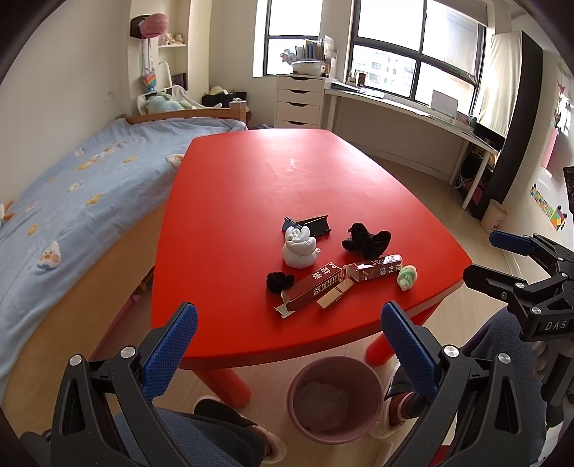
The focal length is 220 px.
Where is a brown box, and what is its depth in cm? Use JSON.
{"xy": [305, 291], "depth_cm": 23.9}
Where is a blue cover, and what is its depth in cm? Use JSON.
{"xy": [124, 187], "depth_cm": 49.6}
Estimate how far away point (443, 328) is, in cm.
69.2
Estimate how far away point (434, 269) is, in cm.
29.0
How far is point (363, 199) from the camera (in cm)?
41.6
